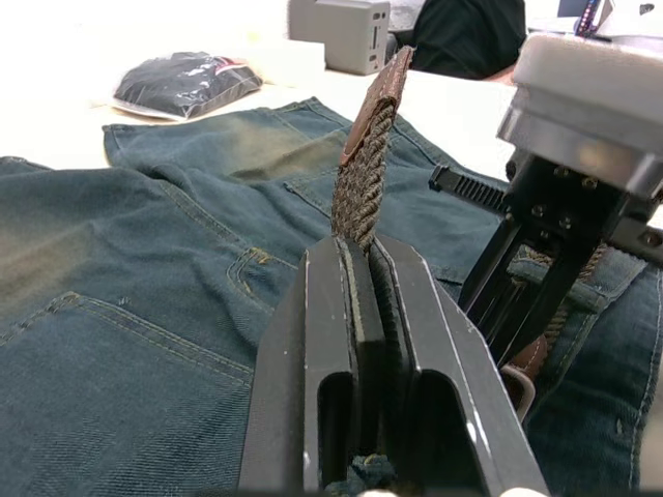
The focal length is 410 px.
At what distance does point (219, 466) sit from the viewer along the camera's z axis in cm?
16.1

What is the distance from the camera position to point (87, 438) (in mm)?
169

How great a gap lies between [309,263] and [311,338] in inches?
0.69

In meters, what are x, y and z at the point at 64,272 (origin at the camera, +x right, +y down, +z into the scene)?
(-0.166, 0.018, 0.256)

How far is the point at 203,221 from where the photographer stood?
295 mm

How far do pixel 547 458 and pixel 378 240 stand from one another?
0.459 feet

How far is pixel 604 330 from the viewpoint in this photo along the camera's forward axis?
21.0 centimetres

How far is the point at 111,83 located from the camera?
0.57m

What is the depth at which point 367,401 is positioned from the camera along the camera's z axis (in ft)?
0.21

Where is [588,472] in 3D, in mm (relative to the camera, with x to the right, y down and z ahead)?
(103, 91, 160)

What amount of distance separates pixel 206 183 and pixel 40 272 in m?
0.13

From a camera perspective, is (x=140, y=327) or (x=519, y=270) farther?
(x=140, y=327)

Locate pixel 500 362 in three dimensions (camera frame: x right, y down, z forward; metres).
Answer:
(0.070, 0.048, 0.167)

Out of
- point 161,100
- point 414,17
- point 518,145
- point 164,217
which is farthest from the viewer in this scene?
point 414,17

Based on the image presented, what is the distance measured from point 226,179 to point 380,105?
10.41 inches

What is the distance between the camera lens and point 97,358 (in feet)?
0.67

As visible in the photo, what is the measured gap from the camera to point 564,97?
0.343 feet

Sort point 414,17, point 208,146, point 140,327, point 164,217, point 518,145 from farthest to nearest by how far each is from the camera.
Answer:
point 414,17
point 208,146
point 164,217
point 140,327
point 518,145

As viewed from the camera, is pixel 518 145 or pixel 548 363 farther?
pixel 548 363

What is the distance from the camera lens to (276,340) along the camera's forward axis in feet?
0.21

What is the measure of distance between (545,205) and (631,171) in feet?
0.15

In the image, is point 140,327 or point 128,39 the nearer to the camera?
point 140,327

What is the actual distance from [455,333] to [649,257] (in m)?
0.12
